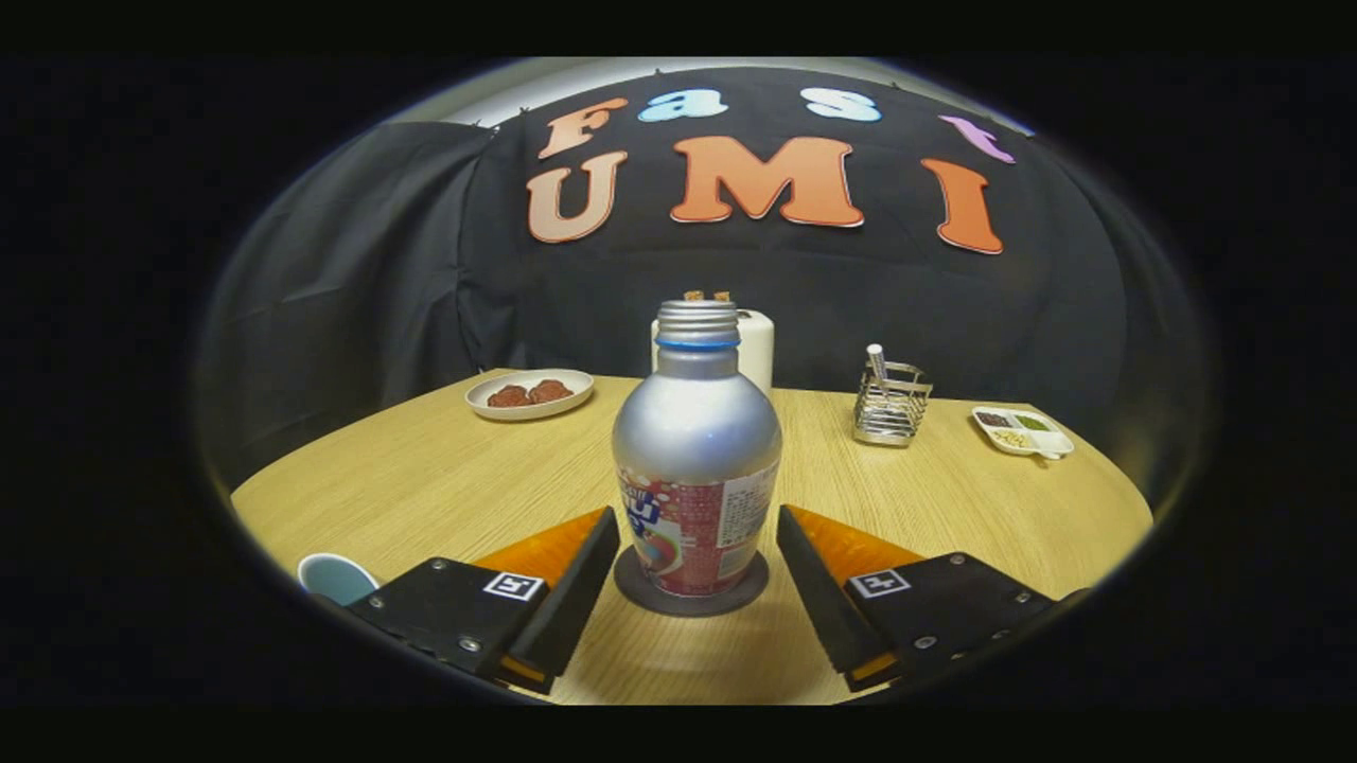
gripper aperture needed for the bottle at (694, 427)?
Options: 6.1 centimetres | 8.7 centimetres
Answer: 6.1 centimetres
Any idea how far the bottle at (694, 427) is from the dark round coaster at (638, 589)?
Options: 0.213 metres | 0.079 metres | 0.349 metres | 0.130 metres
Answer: 0.130 metres
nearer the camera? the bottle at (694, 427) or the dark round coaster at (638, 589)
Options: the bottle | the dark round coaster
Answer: the bottle
